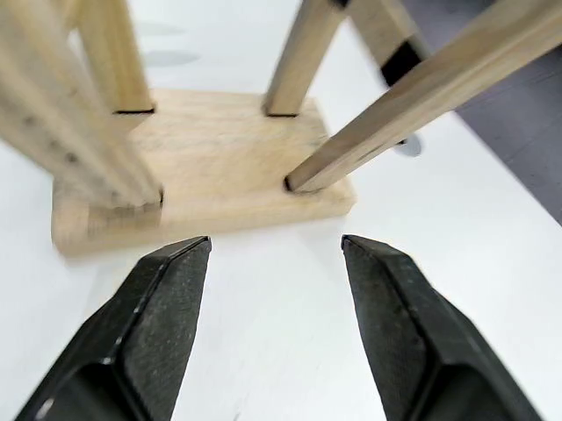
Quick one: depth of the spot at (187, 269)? about 8.1 centimeters
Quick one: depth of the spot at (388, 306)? about 6.5 centimeters
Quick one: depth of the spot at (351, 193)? about 25.0 centimeters
